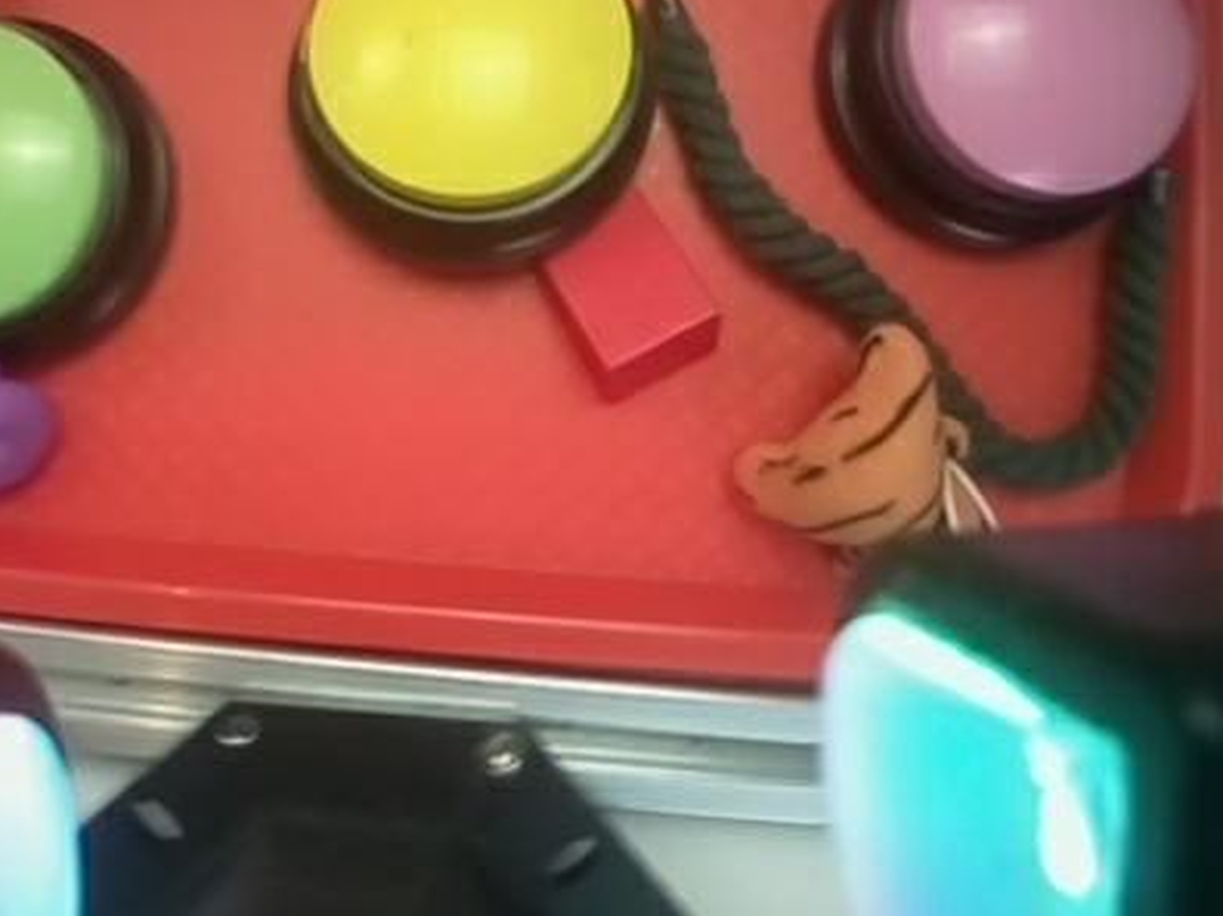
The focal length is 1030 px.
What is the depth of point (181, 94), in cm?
25.6
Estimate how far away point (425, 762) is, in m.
0.227
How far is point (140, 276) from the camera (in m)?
0.246
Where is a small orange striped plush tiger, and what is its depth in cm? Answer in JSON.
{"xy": [871, 475], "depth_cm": 21.4}
